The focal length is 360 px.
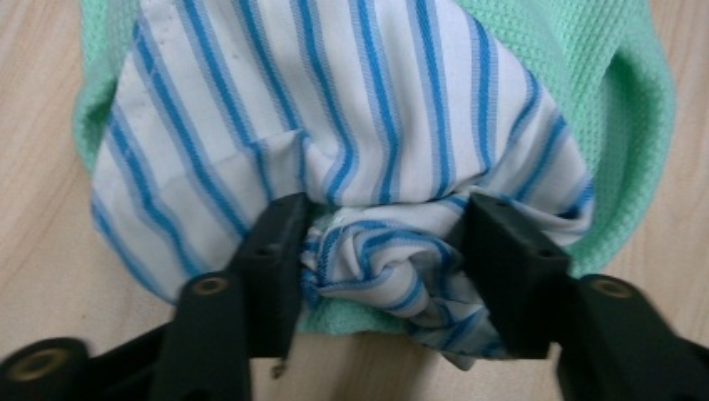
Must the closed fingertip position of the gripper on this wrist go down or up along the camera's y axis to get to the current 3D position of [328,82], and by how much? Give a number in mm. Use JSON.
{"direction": "up", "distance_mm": 34}

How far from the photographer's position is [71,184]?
0.354 ft

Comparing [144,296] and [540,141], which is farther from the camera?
[144,296]

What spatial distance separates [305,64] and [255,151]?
0.023 m

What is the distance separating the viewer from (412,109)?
0.266 ft

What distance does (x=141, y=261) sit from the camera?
8.7cm

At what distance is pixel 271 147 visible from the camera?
0.085 meters

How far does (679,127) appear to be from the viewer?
126 mm

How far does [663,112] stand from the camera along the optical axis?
110mm

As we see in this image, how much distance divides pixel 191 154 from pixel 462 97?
0.064 m

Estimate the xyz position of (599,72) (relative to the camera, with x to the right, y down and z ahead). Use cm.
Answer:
(7.4, -3.9, 10.9)

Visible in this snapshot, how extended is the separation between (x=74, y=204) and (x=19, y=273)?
2.4 cm

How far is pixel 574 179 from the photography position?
8.5 cm

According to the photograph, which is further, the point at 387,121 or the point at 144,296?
the point at 144,296

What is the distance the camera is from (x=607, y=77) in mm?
117

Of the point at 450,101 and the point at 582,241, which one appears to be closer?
the point at 450,101

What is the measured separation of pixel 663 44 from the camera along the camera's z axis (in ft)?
0.422

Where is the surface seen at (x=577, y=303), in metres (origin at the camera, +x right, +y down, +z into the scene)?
(0.038, 0.018, 0.062)

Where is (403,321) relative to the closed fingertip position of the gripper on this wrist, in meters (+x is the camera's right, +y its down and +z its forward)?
(0.003, 0.023, -0.021)

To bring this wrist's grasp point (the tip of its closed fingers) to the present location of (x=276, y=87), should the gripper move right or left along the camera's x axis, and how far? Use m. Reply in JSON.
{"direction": "left", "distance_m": 0.028}

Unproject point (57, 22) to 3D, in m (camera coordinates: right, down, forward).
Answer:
(-0.093, -0.056, 0.113)

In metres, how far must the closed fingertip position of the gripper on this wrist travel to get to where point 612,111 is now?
0.083

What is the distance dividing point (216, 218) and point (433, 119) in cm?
5.6

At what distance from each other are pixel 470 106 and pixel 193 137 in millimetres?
65
